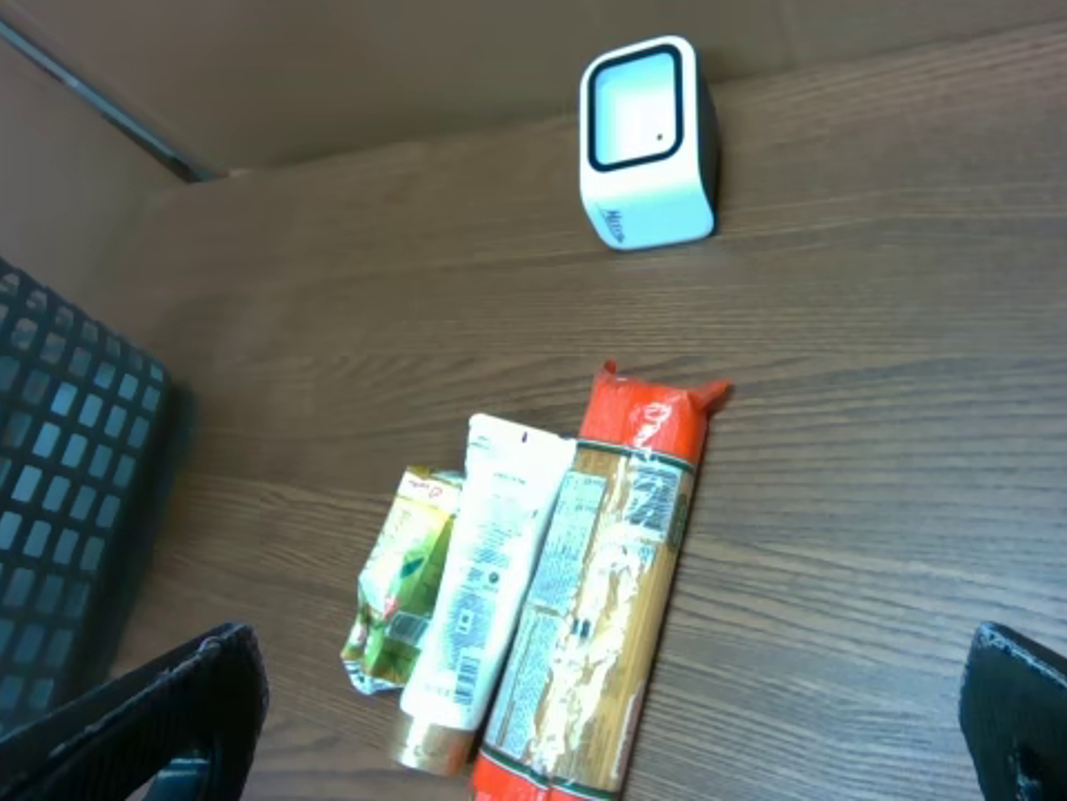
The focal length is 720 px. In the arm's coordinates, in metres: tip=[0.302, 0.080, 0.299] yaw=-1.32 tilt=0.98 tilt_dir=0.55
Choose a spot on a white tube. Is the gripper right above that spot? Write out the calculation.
White tube: at (519, 457)
Spot straight below the gripper: (865, 745)
Gap right in the picture ≈ -0.189 m
Gap up in the picture ≈ 0.169 m
Picture right, in the arm's axes = (cos(yaw), sin(yaw)) = (cos(-1.32), sin(-1.32)) = (0.248, -0.969)
Picture up, in the arm's axes = (-sin(yaw), cos(yaw)) = (0.969, 0.248)
Move = gap right × picture right + gap up × picture up = -0.189 × (0.248, -0.969) + 0.169 × (0.969, 0.248) = (0.117, 0.225) m
New position = tip + move = (0.302, 0.080) + (0.117, 0.225) = (0.419, 0.305) m
Distance to move = √(0.117² + 0.225²) = 0.254 m
Lined up (within 0.02 m)? 0.254 ≥ 0.02, so no
